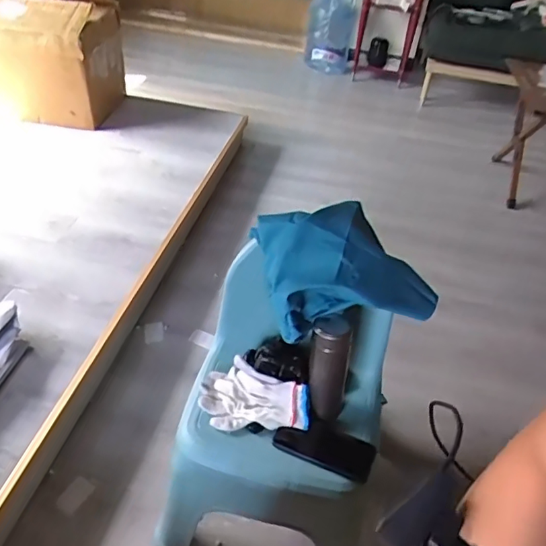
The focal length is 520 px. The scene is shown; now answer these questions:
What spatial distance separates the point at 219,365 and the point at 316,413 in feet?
0.766

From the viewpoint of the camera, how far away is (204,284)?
1.498 metres

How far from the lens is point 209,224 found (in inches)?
61.24

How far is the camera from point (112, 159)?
1.651 metres

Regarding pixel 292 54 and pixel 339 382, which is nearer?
pixel 339 382

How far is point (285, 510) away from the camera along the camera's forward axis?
0.824 metres

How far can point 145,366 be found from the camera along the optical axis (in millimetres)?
1250

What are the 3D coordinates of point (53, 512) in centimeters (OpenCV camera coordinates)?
(-41.5, 45.2, 98.1)

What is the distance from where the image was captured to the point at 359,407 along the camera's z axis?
905mm

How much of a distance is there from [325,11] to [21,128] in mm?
1290

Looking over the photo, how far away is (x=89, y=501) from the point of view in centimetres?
102.0

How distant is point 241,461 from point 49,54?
1.347 meters

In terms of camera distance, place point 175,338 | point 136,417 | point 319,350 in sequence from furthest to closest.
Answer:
1. point 175,338
2. point 136,417
3. point 319,350

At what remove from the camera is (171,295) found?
4.775 feet

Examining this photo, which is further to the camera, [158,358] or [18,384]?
[158,358]

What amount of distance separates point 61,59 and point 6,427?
1118 mm

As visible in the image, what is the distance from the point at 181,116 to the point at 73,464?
4.363 feet

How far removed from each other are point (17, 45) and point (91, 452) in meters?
1.212

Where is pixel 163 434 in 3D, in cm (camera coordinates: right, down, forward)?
(-24.8, 36.5, 117.1)

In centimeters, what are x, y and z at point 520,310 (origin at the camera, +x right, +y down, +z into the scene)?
(76.1, 11.5, 159.9)

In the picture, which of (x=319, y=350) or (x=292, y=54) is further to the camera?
(x=292, y=54)

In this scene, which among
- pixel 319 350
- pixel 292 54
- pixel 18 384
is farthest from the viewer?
pixel 292 54

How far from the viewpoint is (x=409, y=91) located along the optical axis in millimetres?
2565
